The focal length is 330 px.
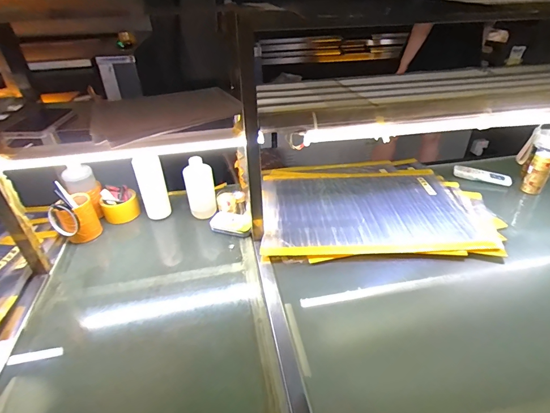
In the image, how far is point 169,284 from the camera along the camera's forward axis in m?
0.70

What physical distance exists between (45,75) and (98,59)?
22.9 centimetres

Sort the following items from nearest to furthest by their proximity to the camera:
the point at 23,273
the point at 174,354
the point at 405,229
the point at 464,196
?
1. the point at 174,354
2. the point at 23,273
3. the point at 405,229
4. the point at 464,196

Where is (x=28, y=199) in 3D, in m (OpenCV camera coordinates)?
(-0.579, -0.016, 0.777)

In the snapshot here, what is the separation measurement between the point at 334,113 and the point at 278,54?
4.249 feet

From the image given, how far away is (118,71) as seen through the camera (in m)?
1.39

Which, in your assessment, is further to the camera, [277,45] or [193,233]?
[277,45]

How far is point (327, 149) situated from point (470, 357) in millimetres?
1340

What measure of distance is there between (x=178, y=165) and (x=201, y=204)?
125mm

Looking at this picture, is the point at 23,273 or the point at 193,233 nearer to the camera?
the point at 23,273

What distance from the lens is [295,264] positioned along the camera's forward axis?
30.14 inches

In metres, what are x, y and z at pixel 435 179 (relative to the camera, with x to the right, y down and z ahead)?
(0.499, -0.085, 1.043)

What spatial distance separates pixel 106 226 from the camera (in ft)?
2.73

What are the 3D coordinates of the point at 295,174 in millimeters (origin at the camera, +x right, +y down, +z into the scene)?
(65, -101, 1062)

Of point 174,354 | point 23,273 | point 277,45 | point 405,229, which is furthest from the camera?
point 277,45

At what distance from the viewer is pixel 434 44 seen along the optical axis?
1.49 metres

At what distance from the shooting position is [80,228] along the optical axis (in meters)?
0.75

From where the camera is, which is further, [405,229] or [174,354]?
[405,229]

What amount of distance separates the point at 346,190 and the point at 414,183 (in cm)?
21.3

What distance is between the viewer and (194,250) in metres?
0.88

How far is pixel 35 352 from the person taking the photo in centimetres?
79.5

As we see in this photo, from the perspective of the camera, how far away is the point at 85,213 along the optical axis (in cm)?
74.2

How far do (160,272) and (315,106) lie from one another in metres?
0.50
